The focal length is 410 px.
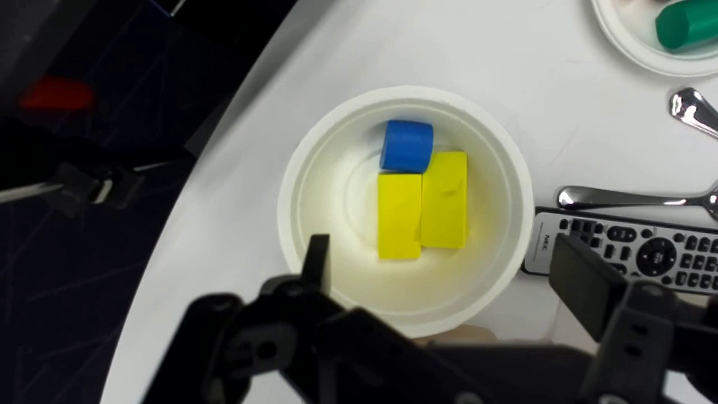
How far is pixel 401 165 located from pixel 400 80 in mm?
62

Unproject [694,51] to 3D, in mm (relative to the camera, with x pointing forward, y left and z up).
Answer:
(278, -224, 103)

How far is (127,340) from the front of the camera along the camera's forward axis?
313 millimetres

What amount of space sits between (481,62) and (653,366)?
24.5 cm

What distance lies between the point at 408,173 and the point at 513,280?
121 mm

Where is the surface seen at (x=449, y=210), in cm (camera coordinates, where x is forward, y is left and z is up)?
(27.8, -5.9, -0.5)

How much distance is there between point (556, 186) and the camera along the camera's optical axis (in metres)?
0.306

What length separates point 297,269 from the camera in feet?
0.823

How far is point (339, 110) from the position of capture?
24.3 centimetres

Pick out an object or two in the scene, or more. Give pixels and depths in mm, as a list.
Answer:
- white bowl (331, 190): 291 mm
- blue cylinder (408, 145): 264 mm

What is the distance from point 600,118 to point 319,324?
28.7 cm

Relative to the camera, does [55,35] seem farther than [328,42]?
No

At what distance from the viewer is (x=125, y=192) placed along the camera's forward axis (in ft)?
0.720

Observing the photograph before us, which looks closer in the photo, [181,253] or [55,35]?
[55,35]

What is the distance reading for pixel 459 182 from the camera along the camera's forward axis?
0.274 m

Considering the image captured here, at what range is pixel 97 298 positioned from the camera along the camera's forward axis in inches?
42.41

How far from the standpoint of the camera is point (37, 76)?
0.150 metres

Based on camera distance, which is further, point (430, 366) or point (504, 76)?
point (504, 76)
